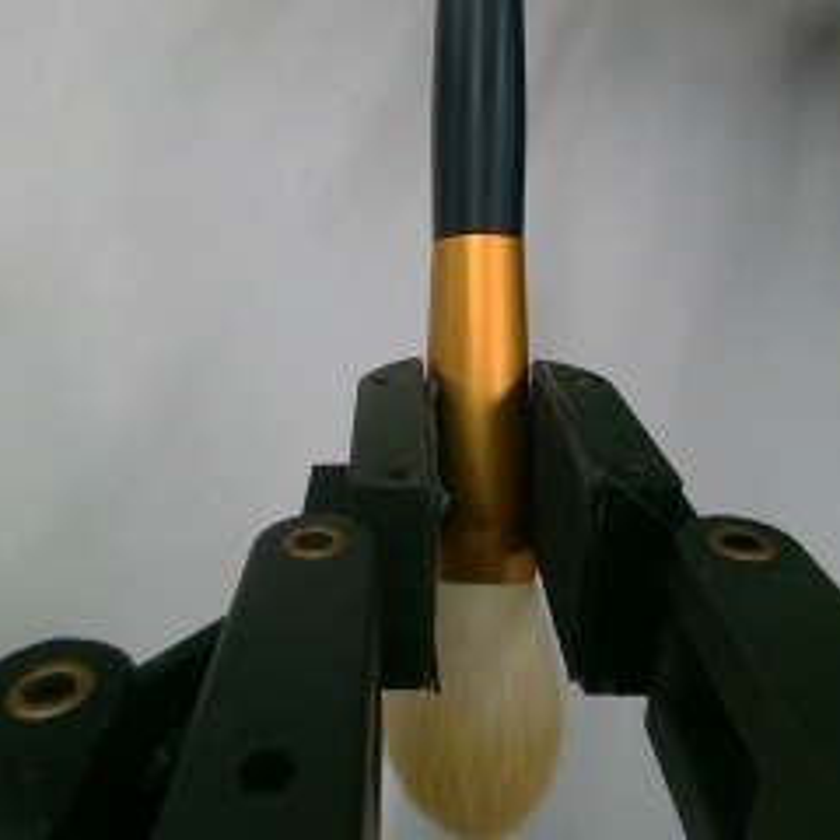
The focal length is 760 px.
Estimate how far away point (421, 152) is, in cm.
26.8
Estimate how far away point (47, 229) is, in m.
0.23
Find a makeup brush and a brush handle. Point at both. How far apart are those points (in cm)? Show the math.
Makeup brush: at (470, 733), depth ≈ 9.2 cm
Brush handle: at (477, 36), depth ≈ 8.9 cm
Difference in the image plane ≈ 8.3 cm
Depth difference = 9.2 - 8.9 = 0.3 cm
Distance = √(difference in the image plane² + depth difference²) = √(8.3² + 0.3²) = 8.3 cm
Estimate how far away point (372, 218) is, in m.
0.25
